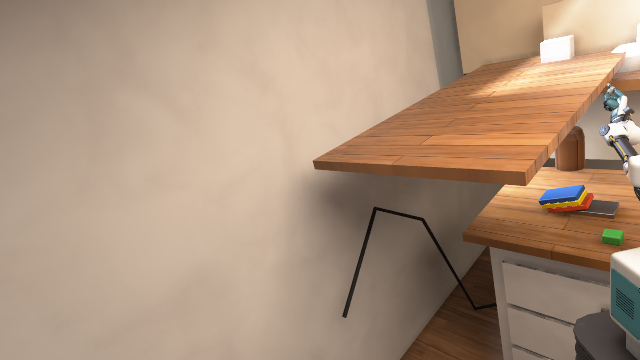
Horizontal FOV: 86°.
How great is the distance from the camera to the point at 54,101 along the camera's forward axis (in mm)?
1027

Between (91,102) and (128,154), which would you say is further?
(128,154)

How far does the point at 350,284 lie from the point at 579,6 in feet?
6.24

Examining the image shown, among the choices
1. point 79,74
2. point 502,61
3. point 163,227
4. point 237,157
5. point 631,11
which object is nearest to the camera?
point 79,74

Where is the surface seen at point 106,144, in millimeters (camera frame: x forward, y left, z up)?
(1124, 693, 115)

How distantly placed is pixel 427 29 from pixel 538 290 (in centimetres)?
169.2

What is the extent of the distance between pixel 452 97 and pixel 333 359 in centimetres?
155.6

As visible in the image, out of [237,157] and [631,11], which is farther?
[631,11]

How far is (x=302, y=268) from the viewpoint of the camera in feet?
5.67

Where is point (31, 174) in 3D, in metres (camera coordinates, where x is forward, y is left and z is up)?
(1.005, 0.837, 0.016)

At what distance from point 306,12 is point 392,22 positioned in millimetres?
670

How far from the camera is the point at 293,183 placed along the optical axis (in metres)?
1.65

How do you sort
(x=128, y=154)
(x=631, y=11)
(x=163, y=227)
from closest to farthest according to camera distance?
(x=128, y=154), (x=163, y=227), (x=631, y=11)

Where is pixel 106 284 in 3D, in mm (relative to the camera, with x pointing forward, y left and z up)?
(1155, 712, -348)

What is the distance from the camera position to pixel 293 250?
168.0 cm

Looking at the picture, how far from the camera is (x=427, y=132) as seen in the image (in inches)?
53.39

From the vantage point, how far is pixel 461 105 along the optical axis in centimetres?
158.8

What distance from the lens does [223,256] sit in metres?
1.43

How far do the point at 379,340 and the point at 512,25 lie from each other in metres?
2.18

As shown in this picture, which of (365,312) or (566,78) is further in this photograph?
(365,312)

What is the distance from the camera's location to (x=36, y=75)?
99.5cm

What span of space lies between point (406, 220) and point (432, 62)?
1.09m

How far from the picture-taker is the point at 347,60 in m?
1.83
